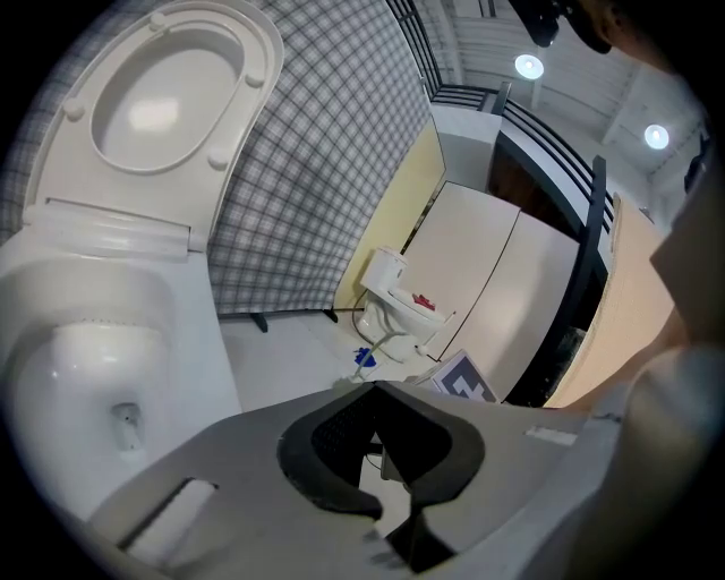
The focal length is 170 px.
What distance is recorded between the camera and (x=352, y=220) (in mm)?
976

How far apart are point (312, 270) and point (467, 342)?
143.9 centimetres

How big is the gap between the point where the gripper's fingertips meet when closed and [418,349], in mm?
1516

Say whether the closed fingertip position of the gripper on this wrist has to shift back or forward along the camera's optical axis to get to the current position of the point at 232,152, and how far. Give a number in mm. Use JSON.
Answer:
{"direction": "forward", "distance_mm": 108}

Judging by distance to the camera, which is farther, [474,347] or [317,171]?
[474,347]

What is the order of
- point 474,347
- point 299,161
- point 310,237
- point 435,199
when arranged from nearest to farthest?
point 299,161 < point 310,237 < point 474,347 < point 435,199

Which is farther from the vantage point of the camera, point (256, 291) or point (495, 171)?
point (495, 171)

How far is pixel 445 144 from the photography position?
1.697 meters

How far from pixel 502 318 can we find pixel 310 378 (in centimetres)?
157.9

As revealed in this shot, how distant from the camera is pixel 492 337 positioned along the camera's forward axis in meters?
1.291

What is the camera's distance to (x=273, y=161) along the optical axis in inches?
18.93

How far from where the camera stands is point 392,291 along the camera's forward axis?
1153mm

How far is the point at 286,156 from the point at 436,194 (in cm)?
169.4

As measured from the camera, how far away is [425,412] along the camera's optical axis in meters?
0.065

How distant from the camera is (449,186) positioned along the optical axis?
5.282ft

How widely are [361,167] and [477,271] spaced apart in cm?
132.9

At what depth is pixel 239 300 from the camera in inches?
26.26

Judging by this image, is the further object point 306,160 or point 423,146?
point 423,146

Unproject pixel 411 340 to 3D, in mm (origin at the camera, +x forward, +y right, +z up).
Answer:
(1171, 339, -356)

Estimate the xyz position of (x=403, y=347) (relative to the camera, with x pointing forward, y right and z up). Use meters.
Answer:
(1.148, 0.277, -0.397)

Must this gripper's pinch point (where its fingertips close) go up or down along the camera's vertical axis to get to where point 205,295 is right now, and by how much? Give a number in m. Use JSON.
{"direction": "up", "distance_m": 0.048}

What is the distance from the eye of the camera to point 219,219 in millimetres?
450

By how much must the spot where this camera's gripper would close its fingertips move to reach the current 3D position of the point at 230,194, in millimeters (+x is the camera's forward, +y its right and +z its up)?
(327, -453, 375)

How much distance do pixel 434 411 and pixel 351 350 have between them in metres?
1.006

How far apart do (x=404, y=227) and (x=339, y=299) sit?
87.7 centimetres

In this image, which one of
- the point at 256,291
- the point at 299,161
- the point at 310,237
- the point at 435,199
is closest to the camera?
the point at 299,161

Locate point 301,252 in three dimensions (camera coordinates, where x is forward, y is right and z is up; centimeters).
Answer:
(81.7, -31.4, 19.5)
